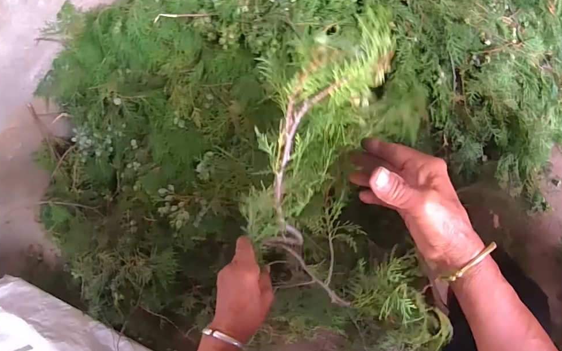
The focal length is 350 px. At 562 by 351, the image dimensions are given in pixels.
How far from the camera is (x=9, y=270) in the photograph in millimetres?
951

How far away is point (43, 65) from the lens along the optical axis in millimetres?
809

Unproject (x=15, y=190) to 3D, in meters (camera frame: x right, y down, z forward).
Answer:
(-0.913, 0.077, 0.967)

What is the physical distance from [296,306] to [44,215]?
861 mm

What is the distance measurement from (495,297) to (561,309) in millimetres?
594

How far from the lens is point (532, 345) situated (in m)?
0.233

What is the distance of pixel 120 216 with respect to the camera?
80.4 cm

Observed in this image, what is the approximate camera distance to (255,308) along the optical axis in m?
0.402

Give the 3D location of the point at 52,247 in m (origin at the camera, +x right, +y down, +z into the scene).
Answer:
(-0.742, 0.251, 0.959)

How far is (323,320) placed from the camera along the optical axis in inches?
27.81

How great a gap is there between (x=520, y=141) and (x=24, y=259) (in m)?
1.487

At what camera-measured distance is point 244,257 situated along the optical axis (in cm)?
43.2

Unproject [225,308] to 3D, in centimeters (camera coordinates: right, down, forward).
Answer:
(-6.6, 16.0, 39.8)

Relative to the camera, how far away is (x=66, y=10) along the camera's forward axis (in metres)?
0.726

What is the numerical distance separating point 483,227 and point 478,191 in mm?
91

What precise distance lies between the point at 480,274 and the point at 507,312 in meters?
0.048

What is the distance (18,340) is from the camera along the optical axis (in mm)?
648
